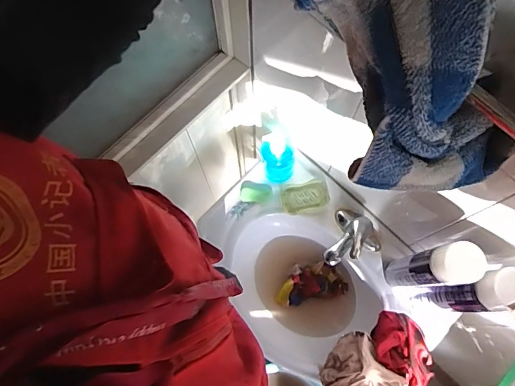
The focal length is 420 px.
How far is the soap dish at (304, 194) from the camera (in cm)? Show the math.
Edge pixels: (280, 202), (328, 191)
Actual span: about 11.6 cm
Span in the image = sqrt((328 - 280)^2 + (202 - 191)^2) = 49 px
Depth = focal length * actual span / span in the image = 420 * 11.6 / 49 = 99.4 cm
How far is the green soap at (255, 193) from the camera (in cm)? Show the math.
Edge pixels: (239, 192), (272, 192)
Actual span: about 7.6 cm
Span in the image = 272 - 239 = 33 px
Depth = focal length * actual span / span in the image = 420 * 7.6 / 33 = 96.7 cm
